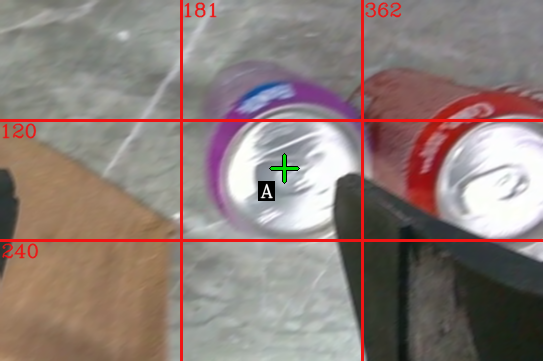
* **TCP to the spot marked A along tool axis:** 0.031 meters
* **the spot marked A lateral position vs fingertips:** 0.035 meters right
